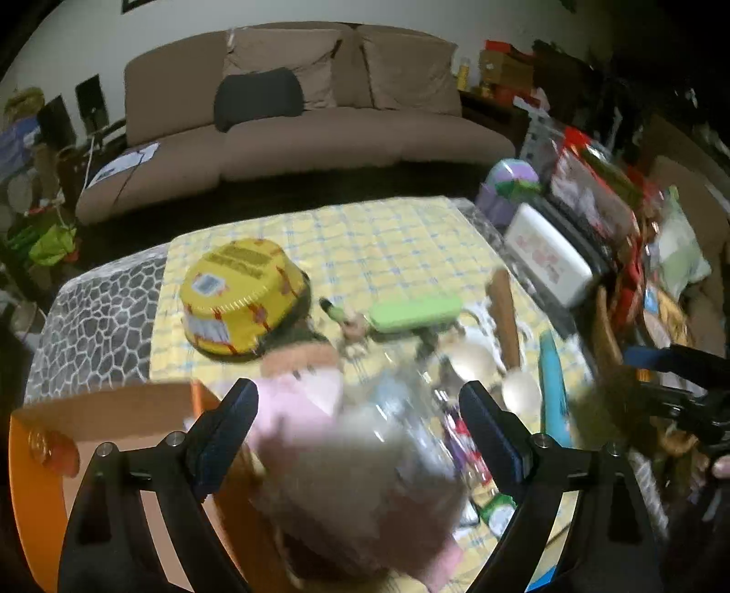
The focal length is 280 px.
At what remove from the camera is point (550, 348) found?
29.8 centimetres

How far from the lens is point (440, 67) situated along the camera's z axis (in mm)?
1065

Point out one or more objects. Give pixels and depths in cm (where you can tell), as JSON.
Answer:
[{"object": "yellow bowl", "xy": [241, 297], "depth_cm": 25.7}, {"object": "teal tube", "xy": [552, 392], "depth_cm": 25.5}, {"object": "yellow checked cloth", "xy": [388, 237], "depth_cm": 43.4}, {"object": "pink cloth", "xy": [292, 410], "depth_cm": 18.5}, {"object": "clear plastic bag", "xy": [402, 410]}, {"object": "green case", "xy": [415, 313], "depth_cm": 29.3}]

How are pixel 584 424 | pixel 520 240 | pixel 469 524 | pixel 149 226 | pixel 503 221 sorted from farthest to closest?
pixel 149 226, pixel 503 221, pixel 520 240, pixel 584 424, pixel 469 524

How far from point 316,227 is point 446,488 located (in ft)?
1.288

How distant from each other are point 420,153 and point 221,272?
3.001 feet

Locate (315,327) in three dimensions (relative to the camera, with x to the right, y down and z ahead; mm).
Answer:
(-50, 28, 318)

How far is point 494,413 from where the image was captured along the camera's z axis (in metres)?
0.090

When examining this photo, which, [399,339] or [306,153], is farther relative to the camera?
[306,153]

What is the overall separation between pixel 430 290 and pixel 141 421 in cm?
37.6

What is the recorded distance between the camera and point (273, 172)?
799 millimetres

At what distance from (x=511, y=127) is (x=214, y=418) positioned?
151.4 centimetres

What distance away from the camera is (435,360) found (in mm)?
300

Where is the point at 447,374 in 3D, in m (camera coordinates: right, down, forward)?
(0.085, 0.068, 0.256)

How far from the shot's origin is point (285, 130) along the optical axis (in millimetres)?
818

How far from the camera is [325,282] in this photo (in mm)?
364

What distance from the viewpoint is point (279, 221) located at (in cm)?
44.3

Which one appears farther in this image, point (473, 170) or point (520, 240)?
point (473, 170)
